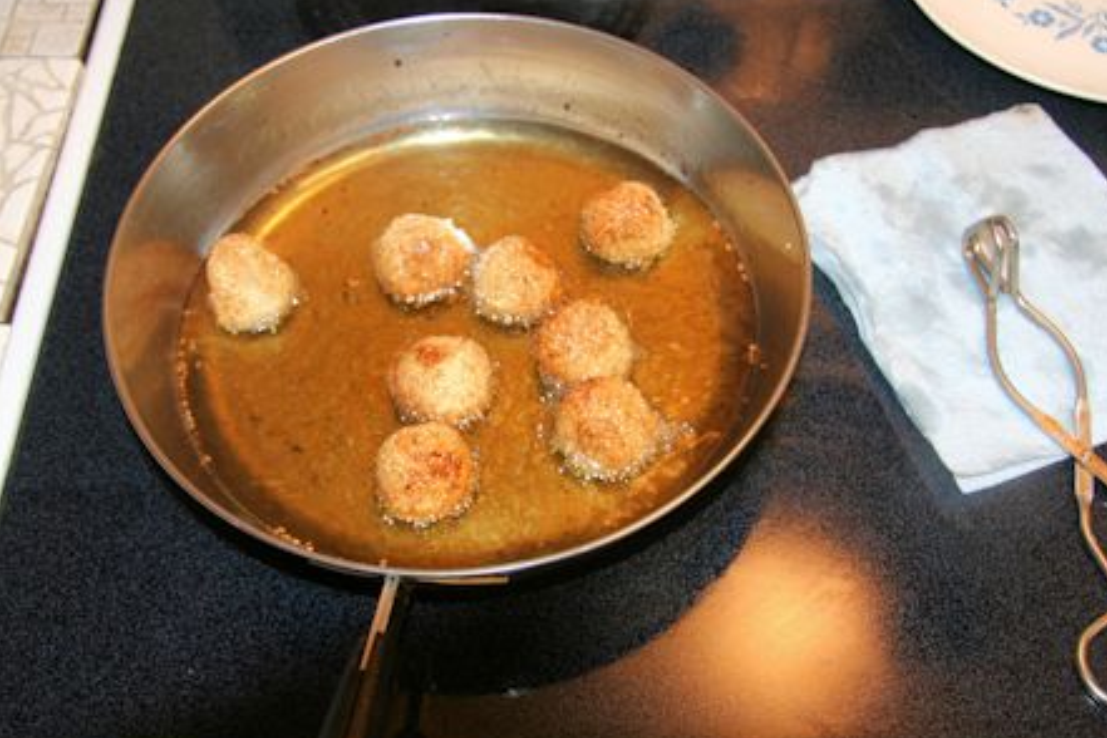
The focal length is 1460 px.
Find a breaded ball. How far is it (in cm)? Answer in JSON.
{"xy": [606, 430], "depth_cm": 56.9}
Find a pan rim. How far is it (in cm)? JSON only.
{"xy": [528, 556], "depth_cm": 56.1}
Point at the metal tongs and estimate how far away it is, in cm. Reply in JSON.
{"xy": [1093, 473], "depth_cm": 58.7}
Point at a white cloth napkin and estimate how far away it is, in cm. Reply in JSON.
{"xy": [1058, 272], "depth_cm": 64.2}
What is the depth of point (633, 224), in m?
0.626
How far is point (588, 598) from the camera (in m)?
0.567
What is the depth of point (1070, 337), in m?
0.624
